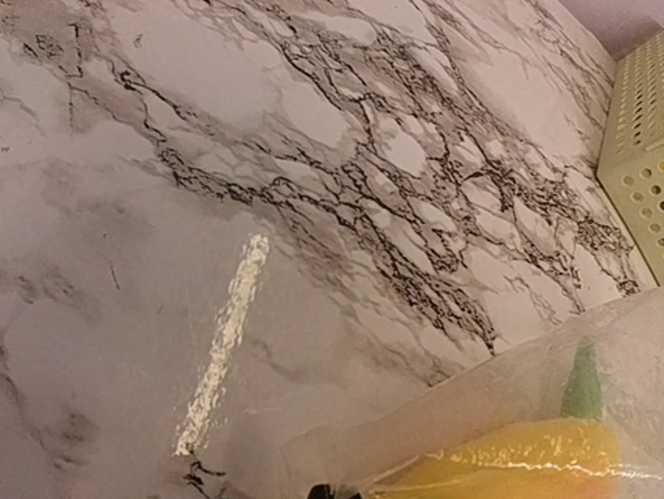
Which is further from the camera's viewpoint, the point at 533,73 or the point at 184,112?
the point at 533,73

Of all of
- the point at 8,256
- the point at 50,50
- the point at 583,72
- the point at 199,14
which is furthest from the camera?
the point at 583,72

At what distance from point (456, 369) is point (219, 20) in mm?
175

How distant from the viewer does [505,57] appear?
268 mm

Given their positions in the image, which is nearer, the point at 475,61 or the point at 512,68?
the point at 475,61

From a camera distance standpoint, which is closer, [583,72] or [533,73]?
[533,73]

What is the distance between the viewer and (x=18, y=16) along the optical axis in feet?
0.408

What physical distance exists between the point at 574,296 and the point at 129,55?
25.0 cm

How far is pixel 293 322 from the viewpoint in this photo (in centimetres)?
14.3

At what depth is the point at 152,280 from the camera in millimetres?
126

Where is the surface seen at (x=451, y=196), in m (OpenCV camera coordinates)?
(0.055, -0.025, 0.196)

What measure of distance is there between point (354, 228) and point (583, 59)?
352 mm

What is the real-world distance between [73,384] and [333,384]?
83 millimetres

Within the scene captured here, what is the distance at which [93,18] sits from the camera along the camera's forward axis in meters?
0.139

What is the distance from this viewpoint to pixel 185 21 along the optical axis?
6.21 inches

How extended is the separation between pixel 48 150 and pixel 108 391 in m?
0.079

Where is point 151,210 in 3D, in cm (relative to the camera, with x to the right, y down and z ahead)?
(-5.7, -1.3, 13.1)

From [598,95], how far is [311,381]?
1.225 ft

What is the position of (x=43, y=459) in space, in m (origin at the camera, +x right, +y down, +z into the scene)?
(-0.081, 0.057, 0.094)

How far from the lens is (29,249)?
0.110 m

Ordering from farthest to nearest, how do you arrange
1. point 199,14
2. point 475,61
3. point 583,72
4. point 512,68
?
1. point 583,72
2. point 512,68
3. point 475,61
4. point 199,14

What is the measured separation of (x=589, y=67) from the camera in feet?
1.167

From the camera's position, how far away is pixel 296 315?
0.144 m
